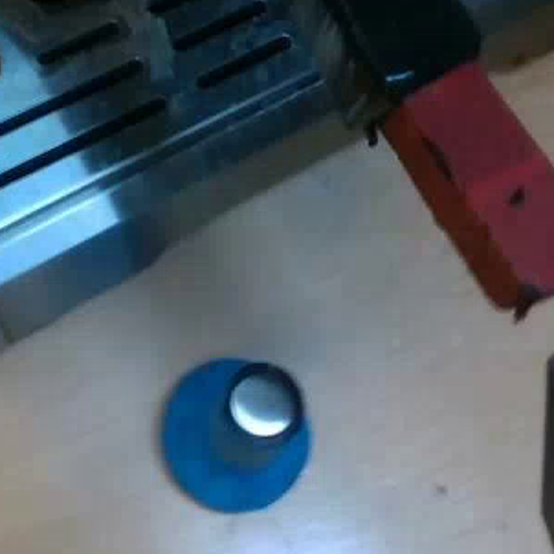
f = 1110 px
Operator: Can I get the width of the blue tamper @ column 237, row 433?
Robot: I'd say 0.051m.
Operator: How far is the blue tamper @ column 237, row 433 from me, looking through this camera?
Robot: Its depth is about 0.316m.
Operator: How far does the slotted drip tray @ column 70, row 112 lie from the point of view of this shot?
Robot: Around 0.358m.
